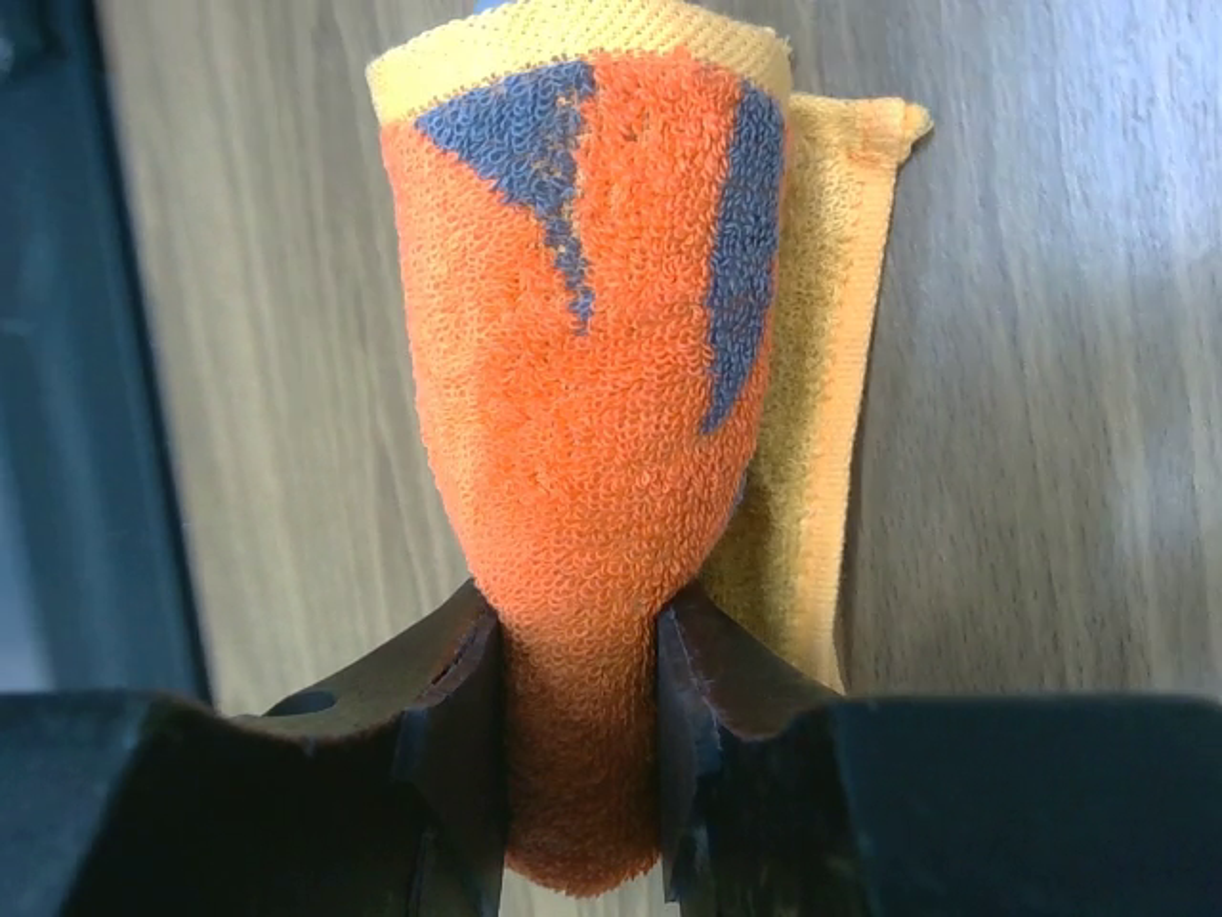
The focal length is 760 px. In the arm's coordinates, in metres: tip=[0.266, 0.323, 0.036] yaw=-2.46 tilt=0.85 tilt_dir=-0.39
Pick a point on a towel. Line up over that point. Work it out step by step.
Towel: pixel (583, 151)
Where the gripper would land: (609, 551)
Error right in the image ≈ 0.027 m (measured parallel to the ground, though from here the point appears left of the landing spot)
Error up in the image ≈ 0.065 m
Image right, in the arm's axes = (cos(yaw), sin(yaw)) = (cos(-2.46), sin(-2.46)) = (-0.777, -0.630)
Image up, in the arm's axes = (-sin(yaw), cos(yaw)) = (0.630, -0.777)
Move = error right × image right + error up × image up = 0.027 × (-0.777, -0.630) + 0.065 × (0.630, -0.777) = (0.020, -0.068) m
Target = tip + move = (0.266, 0.323) + (0.020, -0.068) = (0.286, 0.255) m
Length of the move = √(0.020² + (-0.068)²) = 0.071 m
Lined up already (within 0.02 m)? 0.071 ≥ 0.02, so no
